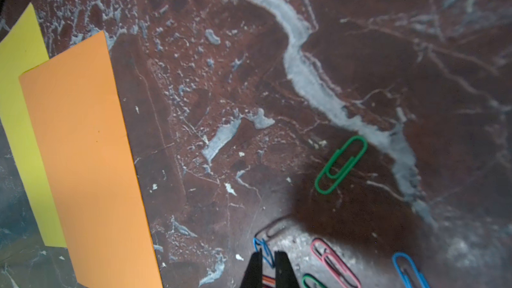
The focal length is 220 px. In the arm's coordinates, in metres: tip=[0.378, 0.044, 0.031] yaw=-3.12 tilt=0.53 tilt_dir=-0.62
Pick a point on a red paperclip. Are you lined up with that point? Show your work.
Red paperclip: pixel (328, 258)
Where the gripper would land: (268, 263)
Gap right in the image ≈ 0.023 m
Gap up in the image ≈ -0.003 m
Image right, in the arm's axes = (cos(yaw), sin(yaw)) = (cos(-3.12), sin(-3.12)) = (-1.000, -0.022)
Image up, in the arm's axes = (-sin(yaw), cos(yaw)) = (0.022, -1.000)
Move = gap right × image right + gap up × image up = 0.023 × (-1.000, -0.022) + (-0.003) × (0.022, -1.000) = (-0.023, 0.002) m
Target = tip + move = (0.378, 0.044) + (-0.023, 0.002) = (0.355, 0.046) m
Distance to move = √((-0.023)² + 0.002²) = 0.023 m
Lined up (within 0.02 m)? 0.023 ≥ 0.02, so no
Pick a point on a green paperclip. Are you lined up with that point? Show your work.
Green paperclip: pixel (341, 174)
Where the gripper would land: (268, 263)
Gap right in the image ≈ 0.026 m
Gap up in the image ≈ 0.037 m
Image right, in the arm's axes = (cos(yaw), sin(yaw)) = (cos(-3.12), sin(-3.12)) = (-1.000, -0.022)
Image up, in the arm's axes = (-sin(yaw), cos(yaw)) = (0.022, -1.000)
Move = gap right × image right + gap up × image up = 0.026 × (-1.000, -0.022) + 0.037 × (0.022, -1.000) = (-0.025, -0.038) m
Target = tip + move = (0.378, 0.044) + (-0.025, -0.038) = (0.353, 0.006) m
Distance to move = √((-0.025)² + (-0.038)²) = 0.045 m
Lined up (within 0.02 m)? 0.045 ≥ 0.02, so no
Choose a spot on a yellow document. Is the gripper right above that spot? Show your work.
Yellow document: pixel (19, 53)
Where the gripper would land: (268, 263)
Gap right in the image ≈ -0.272 m
Gap up in the image ≈ 0.106 m
Image right, in the arm's axes = (cos(yaw), sin(yaw)) = (cos(-3.12), sin(-3.12)) = (-1.000, -0.022)
Image up, in the arm's axes = (-sin(yaw), cos(yaw)) = (0.022, -1.000)
Move = gap right × image right + gap up × image up = -0.272 × (-1.000, -0.022) + 0.106 × (0.022, -1.000) = (0.274, -0.100) m
Target = tip + move = (0.378, 0.044) + (0.274, -0.100) = (0.652, -0.056) m
Distance to move = √(0.274² + (-0.100)²) = 0.292 m
Lined up (within 0.02 m)? 0.292 ≥ 0.02, so no
